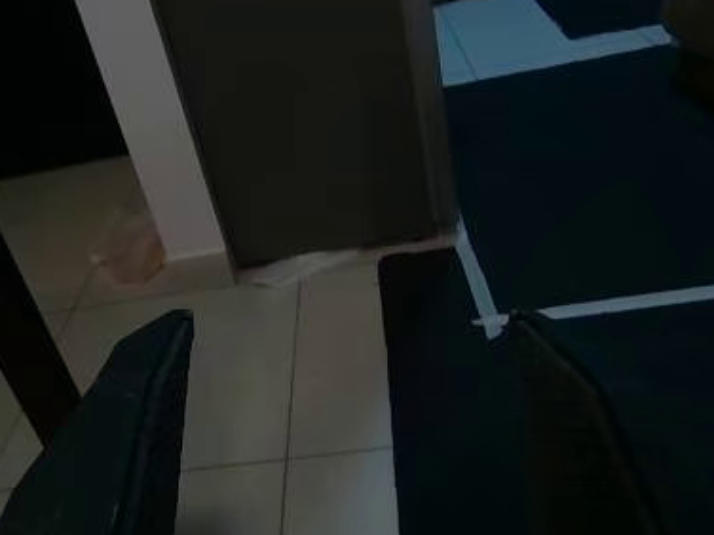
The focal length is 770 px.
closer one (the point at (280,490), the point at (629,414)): the point at (629,414)
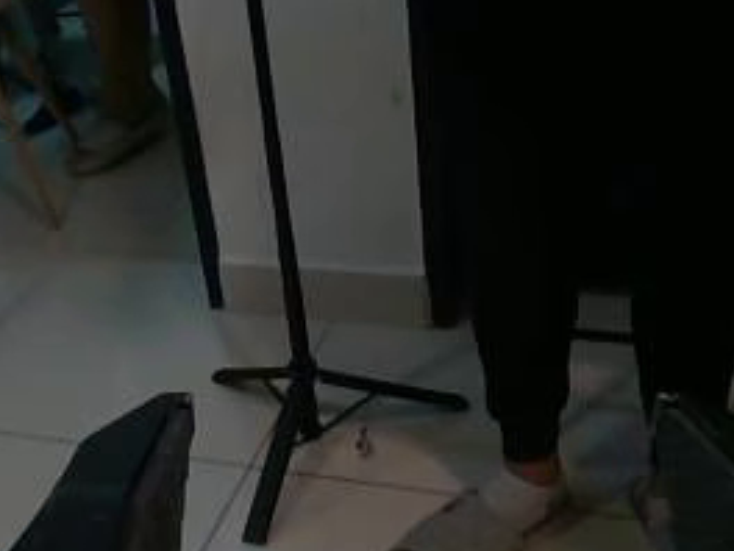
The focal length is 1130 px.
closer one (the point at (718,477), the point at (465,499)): the point at (718,477)
